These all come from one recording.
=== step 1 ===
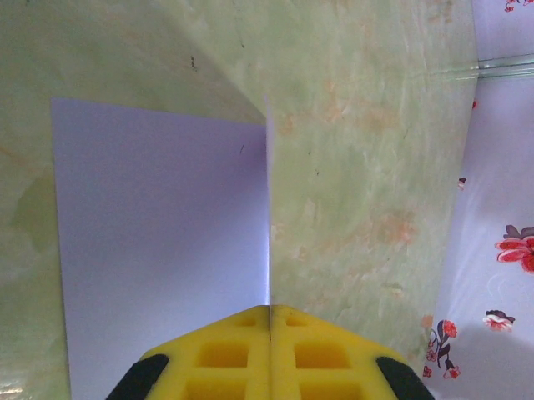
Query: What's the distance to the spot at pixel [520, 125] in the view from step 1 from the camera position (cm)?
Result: The spot at pixel [520, 125] in the view from step 1 sits 63.7 cm from the camera.
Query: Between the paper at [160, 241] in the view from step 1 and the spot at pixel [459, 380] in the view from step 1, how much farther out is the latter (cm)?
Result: Depth-wise, the spot at pixel [459, 380] in the view from step 1 exceeds the paper at [160, 241] in the view from step 1 by 47.5 cm.
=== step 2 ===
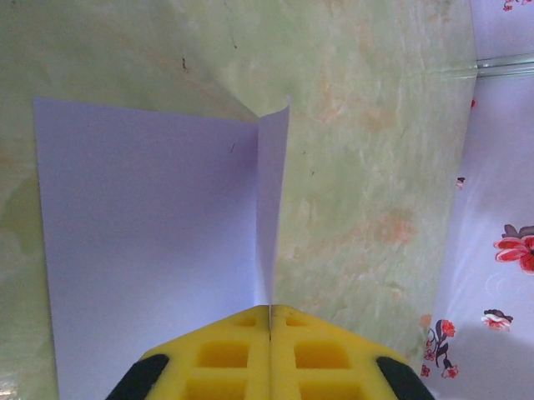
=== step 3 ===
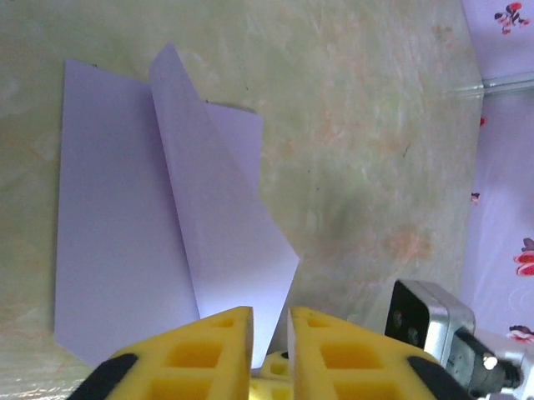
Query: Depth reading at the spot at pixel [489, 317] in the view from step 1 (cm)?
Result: The spot at pixel [489, 317] in the view from step 1 has a depth from the camera of 59.2 cm.
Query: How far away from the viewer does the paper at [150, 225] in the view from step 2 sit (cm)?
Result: The z-distance from the camera to the paper at [150, 225] in the view from step 2 is 12.0 cm.
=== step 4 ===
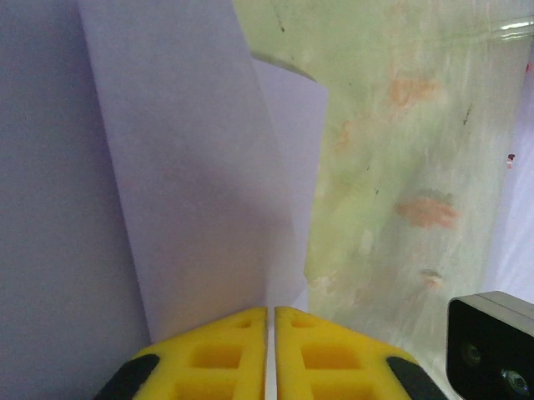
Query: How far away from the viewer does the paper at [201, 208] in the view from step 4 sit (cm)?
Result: Looking through the camera, the paper at [201, 208] in the view from step 4 is about 7.6 cm away.
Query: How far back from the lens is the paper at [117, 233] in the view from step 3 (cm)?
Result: The distance between the camera and the paper at [117, 233] in the view from step 3 comes out to 13.2 cm.
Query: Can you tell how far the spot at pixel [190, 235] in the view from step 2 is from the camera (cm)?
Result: In camera coordinates, the spot at pixel [190, 235] in the view from step 2 has a depth of 13.5 cm.
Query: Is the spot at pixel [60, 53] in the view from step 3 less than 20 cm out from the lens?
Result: yes
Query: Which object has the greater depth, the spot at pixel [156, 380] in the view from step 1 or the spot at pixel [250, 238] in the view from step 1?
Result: Checking the spot at pixel [156, 380] in the view from step 1 against the spot at pixel [250, 238] in the view from step 1, the farther from the camera turns out to be the spot at pixel [250, 238] in the view from step 1.
